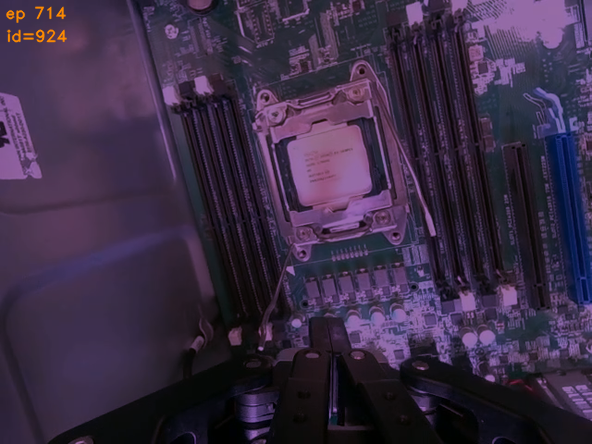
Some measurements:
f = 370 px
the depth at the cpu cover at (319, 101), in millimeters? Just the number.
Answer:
198
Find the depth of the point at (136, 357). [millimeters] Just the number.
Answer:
169
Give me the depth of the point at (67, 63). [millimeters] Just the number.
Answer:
157
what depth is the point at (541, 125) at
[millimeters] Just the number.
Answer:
185
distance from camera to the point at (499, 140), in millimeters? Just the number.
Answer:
190
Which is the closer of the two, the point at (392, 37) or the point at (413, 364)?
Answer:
point at (413, 364)
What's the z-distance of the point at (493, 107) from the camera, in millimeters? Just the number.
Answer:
188
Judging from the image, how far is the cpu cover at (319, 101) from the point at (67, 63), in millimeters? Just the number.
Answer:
119
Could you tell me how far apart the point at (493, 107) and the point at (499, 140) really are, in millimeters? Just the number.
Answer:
17
